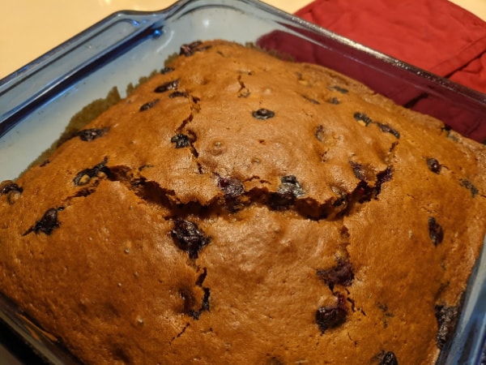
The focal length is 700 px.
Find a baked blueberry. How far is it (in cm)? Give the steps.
Position in the image: (445, 323)
Edges: (441, 348), (448, 307)
Span in the image = sqrt((448 - 441)^2 + (348 - 307)^2) = 42 px
Physical span: about 1.7 cm
Distance from the camera = focal length * physical span / span in the image = 700 * 1.7 / 42 = 28.3 cm
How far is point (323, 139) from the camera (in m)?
0.299
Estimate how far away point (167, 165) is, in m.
0.284
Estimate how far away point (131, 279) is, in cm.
26.7
